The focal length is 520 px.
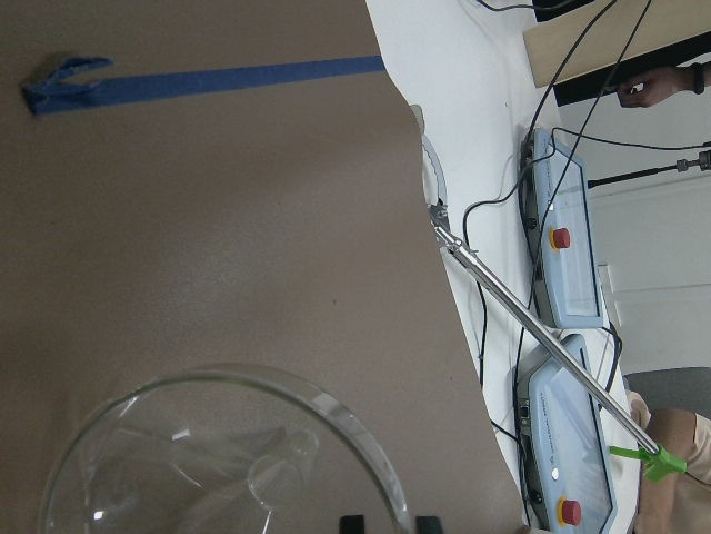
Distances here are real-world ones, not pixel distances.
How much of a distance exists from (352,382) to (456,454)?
116mm

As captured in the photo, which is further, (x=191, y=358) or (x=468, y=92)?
(x=468, y=92)

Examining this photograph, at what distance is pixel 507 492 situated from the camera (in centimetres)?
39.2

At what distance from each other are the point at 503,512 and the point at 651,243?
6.432ft

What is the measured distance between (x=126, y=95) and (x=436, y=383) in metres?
0.24

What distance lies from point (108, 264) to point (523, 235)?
0.64 metres

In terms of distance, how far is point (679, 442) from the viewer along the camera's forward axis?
1.08 metres

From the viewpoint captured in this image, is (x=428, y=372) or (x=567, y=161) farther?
(x=567, y=161)

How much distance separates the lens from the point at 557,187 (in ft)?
2.42

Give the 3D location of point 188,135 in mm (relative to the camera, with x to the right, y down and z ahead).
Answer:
(-71, -57, 219)

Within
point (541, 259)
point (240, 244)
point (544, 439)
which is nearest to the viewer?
point (240, 244)

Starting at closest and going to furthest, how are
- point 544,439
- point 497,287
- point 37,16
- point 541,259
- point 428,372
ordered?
point 37,16 → point 428,372 → point 497,287 → point 544,439 → point 541,259

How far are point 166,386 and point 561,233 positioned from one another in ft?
2.06

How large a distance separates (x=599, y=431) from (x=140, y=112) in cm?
80.1

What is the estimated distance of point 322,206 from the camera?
0.908ft

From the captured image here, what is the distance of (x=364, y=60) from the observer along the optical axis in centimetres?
31.9

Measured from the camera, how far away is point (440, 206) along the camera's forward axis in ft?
1.77

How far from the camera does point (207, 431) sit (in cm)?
21.2

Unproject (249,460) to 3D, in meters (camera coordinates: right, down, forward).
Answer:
(-0.046, 0.082, 0.224)

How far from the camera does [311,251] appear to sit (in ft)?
0.88

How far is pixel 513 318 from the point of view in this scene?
67.7cm

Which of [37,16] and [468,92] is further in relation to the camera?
[468,92]

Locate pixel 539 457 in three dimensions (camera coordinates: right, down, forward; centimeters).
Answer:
(22.1, 22.7, 62.4)
